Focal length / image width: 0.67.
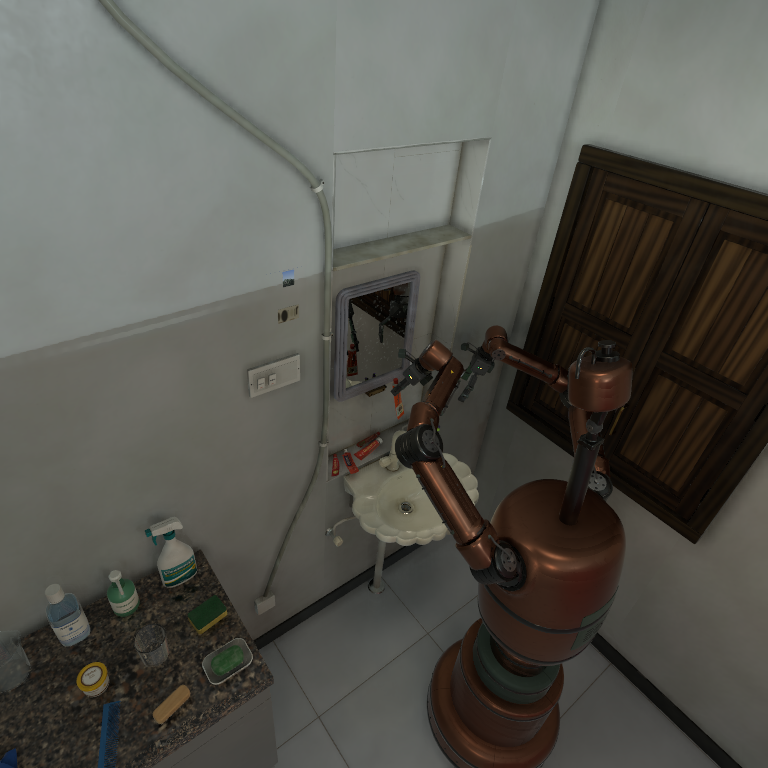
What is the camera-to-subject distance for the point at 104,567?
1.532 metres

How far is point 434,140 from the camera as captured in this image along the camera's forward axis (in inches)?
57.65

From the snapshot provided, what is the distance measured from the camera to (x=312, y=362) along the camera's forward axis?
1.622 m

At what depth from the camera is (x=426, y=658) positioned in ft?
7.770

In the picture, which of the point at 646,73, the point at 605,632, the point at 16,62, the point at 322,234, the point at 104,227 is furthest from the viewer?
the point at 605,632

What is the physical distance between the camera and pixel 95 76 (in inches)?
36.33

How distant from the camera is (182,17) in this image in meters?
0.956

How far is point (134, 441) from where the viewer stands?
53.90 inches

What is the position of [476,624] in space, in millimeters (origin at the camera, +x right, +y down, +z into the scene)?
(358, 932, 2024)

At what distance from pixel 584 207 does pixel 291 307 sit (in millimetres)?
1083

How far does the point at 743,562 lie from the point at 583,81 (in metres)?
1.690

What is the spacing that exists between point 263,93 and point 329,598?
2.150 meters

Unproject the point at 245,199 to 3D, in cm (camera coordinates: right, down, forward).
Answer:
(-32.1, -42.8, 121.2)

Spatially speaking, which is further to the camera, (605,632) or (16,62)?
(605,632)

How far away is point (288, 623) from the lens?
237.7 centimetres

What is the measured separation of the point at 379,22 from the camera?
1190mm

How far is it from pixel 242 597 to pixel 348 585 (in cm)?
64.3

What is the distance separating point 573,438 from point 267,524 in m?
1.129

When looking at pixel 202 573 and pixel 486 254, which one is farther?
pixel 486 254

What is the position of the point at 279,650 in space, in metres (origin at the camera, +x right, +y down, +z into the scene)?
(-0.469, 1.195, 2.343)

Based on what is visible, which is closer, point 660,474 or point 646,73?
point 646,73

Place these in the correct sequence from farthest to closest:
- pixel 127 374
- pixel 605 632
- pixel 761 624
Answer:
1. pixel 605 632
2. pixel 761 624
3. pixel 127 374

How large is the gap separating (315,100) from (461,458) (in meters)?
1.834
